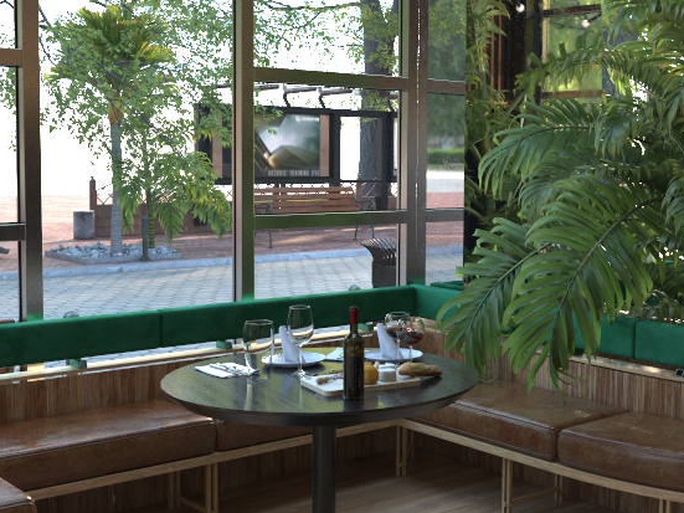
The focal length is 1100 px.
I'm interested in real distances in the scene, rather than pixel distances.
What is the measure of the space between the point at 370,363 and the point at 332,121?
186 cm

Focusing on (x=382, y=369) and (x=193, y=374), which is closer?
(x=382, y=369)

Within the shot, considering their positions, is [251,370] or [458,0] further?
[458,0]

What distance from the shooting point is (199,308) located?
5.09 meters

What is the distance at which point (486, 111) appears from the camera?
5.63 meters

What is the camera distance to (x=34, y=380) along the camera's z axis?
4.72 m

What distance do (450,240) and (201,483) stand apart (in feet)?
5.51

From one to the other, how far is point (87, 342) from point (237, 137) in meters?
1.17

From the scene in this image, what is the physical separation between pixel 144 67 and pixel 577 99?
2.34 m

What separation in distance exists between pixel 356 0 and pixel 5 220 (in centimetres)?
201

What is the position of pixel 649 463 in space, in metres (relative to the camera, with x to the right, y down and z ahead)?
(1.13, 0.77, 3.97)

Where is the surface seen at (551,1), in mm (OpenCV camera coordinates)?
(1114, -1376, 5831)

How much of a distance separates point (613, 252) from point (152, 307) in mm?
2072

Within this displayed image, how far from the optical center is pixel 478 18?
5544 mm

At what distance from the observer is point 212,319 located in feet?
16.8

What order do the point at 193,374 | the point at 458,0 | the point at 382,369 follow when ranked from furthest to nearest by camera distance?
the point at 458,0, the point at 193,374, the point at 382,369

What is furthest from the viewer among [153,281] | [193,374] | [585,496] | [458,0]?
[458,0]

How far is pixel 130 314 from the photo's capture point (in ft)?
16.1

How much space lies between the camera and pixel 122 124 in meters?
5.03

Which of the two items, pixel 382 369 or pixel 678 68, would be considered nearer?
pixel 382 369

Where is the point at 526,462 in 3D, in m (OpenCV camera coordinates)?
(0.75, 0.84, 4.45)

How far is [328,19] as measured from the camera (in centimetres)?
557

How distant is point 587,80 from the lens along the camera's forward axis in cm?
604
